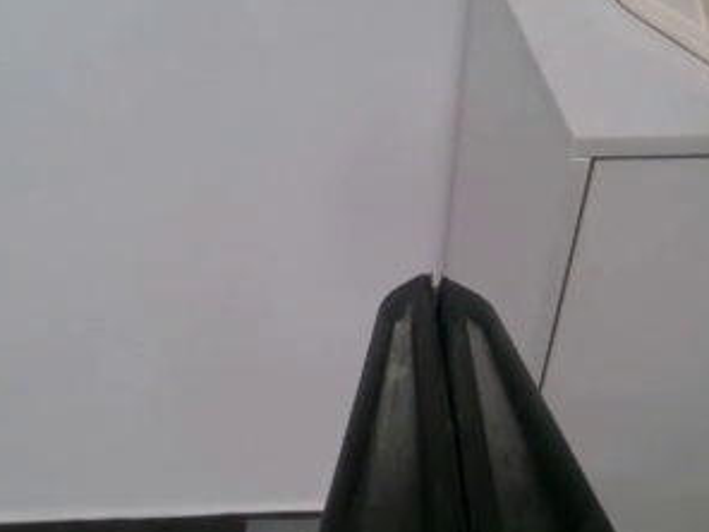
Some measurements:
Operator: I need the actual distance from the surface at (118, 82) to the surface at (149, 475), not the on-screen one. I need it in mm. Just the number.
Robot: 462
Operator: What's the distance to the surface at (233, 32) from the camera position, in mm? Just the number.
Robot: 541
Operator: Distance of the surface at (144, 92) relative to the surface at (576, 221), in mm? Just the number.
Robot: 356
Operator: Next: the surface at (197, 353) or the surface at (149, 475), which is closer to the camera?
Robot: surface at (197, 353)
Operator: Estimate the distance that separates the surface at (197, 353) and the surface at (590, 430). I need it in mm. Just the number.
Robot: 420
